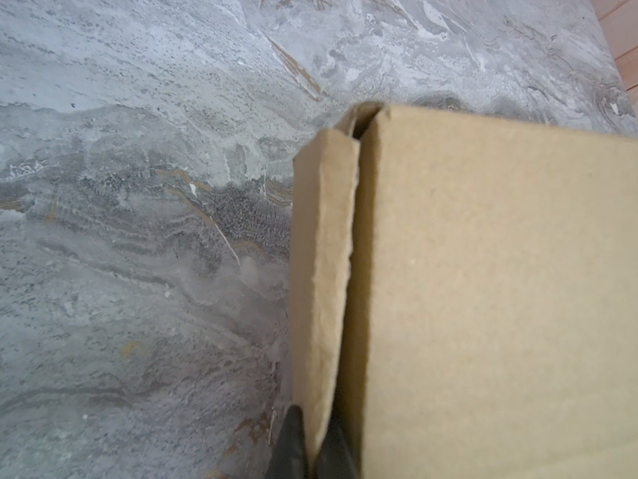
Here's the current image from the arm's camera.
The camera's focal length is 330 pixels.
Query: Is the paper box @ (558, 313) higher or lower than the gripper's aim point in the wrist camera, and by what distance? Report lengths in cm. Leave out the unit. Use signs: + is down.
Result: -2.7
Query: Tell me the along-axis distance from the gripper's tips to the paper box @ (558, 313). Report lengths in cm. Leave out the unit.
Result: 1.2
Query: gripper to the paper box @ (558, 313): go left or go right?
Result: right
